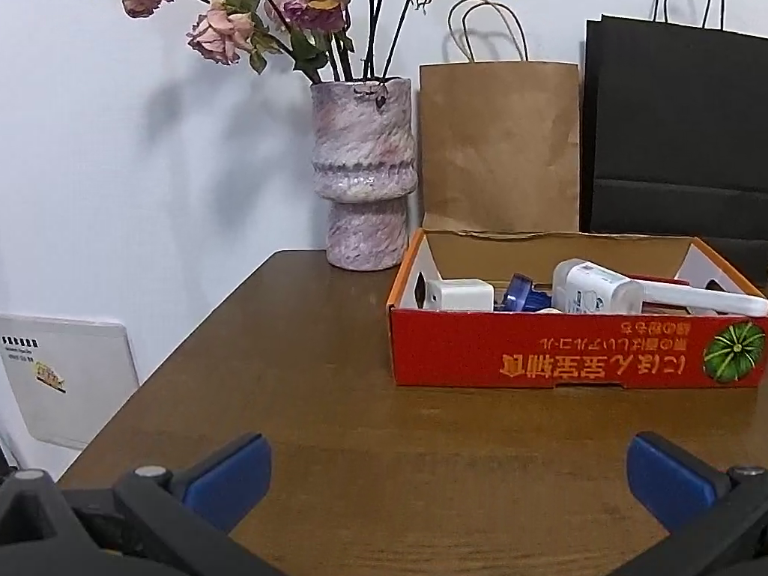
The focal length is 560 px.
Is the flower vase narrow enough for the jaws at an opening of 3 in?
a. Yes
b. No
b.
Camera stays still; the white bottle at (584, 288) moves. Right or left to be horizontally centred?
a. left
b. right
a.
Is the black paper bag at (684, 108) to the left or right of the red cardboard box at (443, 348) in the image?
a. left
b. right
b.
